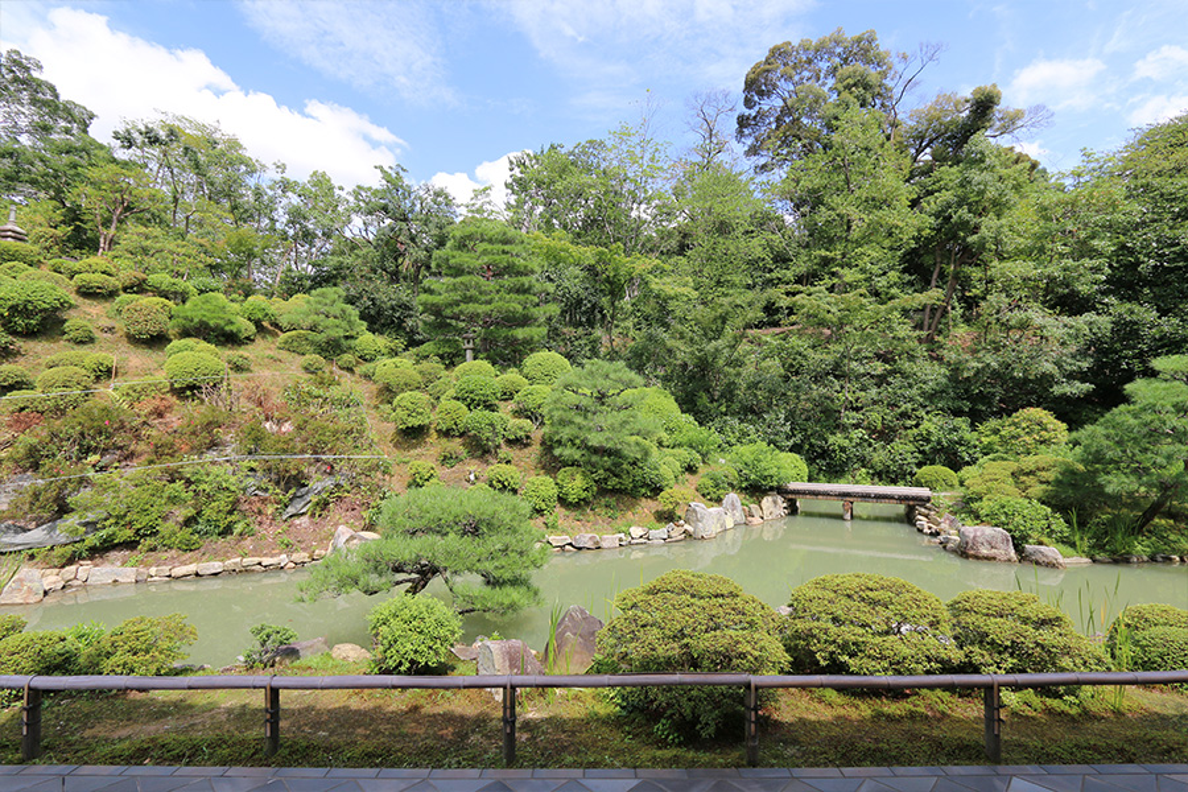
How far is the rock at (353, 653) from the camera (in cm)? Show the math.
Edges: (330, 649), (371, 657)
Physical size: about 36.6 cm
Size in the image = sqrt((371 - 330)^2 + (657 - 649)^2) = 42 px
Focal length: about 470 px
Distance from the camera = focal length * physical size / size in the image = 470 * 36.6 / 42 = 409.6 cm
